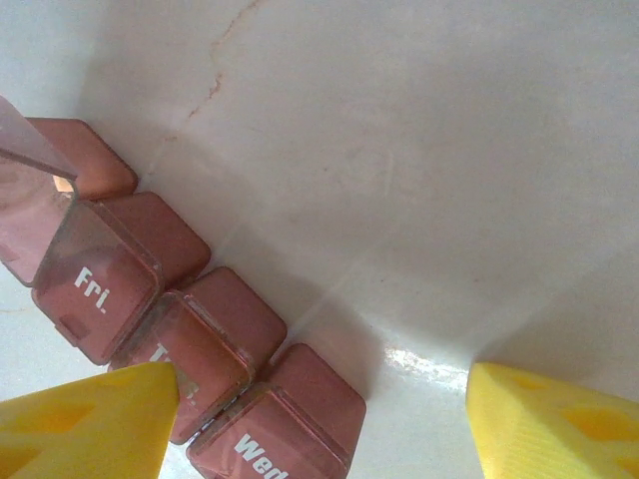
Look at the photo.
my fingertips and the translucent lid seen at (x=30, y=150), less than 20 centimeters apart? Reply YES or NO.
YES.

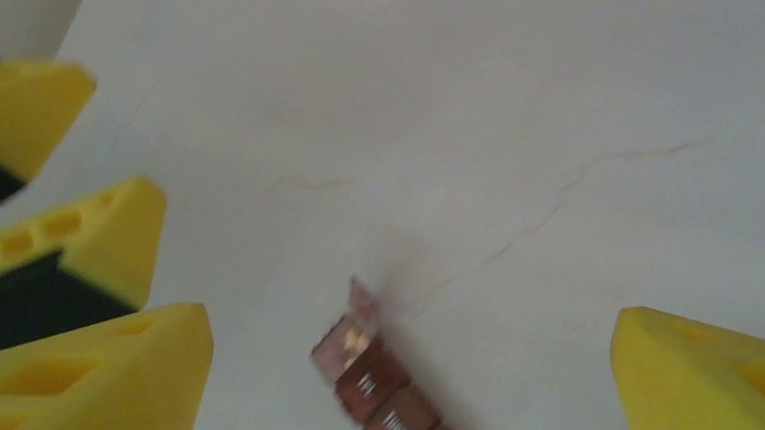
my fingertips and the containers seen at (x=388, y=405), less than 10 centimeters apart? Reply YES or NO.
NO.

